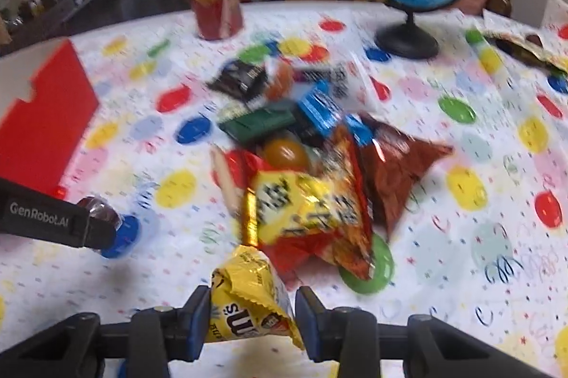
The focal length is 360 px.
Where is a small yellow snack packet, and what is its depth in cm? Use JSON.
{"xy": [254, 300], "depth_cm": 12.4}
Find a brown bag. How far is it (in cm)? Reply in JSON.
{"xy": [401, 168], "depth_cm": 25.5}
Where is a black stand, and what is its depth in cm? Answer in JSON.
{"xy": [407, 40], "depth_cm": 42.4}
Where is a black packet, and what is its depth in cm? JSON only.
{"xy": [238, 77], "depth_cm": 38.0}
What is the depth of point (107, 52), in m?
0.53
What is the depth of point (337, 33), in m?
0.47
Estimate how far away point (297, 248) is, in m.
0.23
